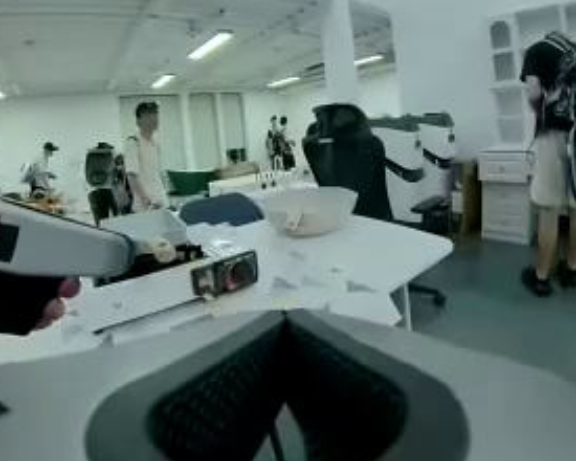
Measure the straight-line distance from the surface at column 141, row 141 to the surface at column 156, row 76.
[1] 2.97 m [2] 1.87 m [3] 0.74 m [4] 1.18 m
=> 1
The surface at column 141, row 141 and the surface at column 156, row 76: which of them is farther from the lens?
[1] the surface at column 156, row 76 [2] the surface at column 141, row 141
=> 1
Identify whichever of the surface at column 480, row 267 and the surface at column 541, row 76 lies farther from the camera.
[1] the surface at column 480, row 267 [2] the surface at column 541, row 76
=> 1
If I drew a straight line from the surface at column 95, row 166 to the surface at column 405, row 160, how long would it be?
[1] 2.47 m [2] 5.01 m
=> 1
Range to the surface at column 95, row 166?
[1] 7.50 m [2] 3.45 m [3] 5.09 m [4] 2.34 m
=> 4
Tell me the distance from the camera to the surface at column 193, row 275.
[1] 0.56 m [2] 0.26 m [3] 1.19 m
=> 1
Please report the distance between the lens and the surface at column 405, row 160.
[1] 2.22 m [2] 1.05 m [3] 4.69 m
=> 1
